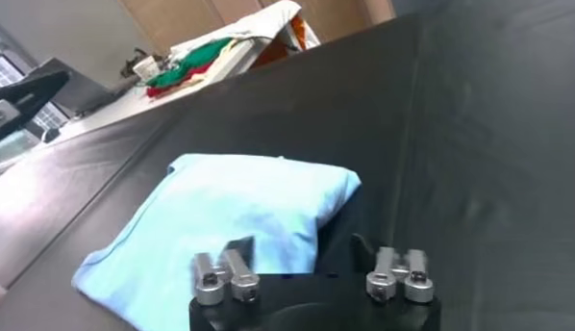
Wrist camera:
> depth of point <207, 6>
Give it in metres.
2.05
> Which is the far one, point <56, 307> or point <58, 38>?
point <58, 38>
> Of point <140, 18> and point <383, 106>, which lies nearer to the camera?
point <383, 106>
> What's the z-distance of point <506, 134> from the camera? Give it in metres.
0.24
